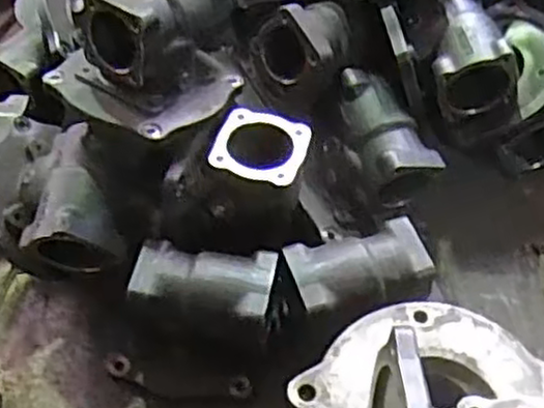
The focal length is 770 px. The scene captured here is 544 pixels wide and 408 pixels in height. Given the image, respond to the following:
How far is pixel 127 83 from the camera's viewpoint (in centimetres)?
68.1

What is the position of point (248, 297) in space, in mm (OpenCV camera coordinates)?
(-20, 80, 658)

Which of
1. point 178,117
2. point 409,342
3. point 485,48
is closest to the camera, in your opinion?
point 409,342

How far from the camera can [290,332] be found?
0.72 metres

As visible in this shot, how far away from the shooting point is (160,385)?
0.71 m

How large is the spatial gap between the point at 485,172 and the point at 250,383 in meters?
0.36

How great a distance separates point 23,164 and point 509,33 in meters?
0.53

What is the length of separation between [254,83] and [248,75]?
1.1 centimetres

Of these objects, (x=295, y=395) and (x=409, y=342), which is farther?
(x=295, y=395)

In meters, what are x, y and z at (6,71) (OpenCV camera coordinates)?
(-0.288, -0.144, 0.835)

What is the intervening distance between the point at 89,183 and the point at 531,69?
47.0 cm

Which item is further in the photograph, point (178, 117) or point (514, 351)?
point (178, 117)

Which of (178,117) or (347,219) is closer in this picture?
(178,117)

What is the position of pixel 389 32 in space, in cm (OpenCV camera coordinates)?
(11.5, -16.8, 75.9)

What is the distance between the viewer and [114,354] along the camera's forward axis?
72.3cm

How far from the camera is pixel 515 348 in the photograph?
577mm

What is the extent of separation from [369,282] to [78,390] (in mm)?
290

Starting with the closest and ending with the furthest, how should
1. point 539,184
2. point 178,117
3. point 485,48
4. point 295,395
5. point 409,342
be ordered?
point 409,342
point 295,395
point 178,117
point 485,48
point 539,184

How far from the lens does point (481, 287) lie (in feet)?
2.56

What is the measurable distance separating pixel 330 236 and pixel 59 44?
0.36m

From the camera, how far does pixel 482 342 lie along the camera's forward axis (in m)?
0.58

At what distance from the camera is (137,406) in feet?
2.33

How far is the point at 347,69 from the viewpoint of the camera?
777 mm
